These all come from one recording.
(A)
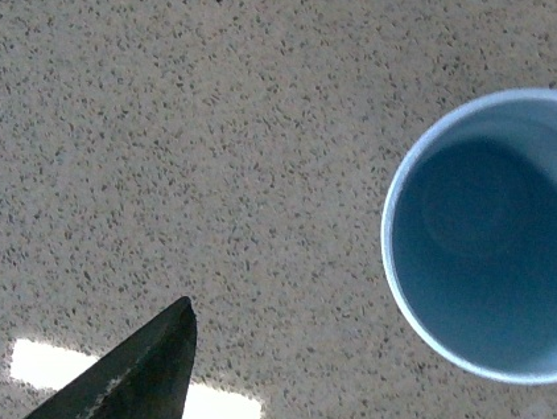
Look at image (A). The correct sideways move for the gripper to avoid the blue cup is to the left.
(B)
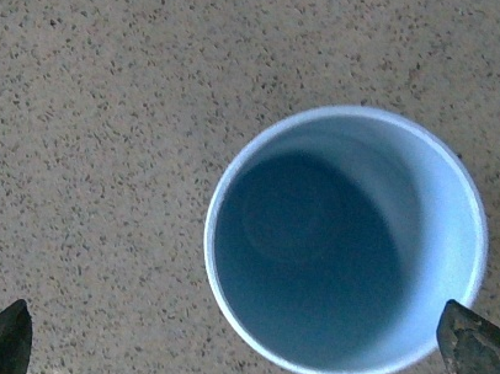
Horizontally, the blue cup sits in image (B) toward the right.
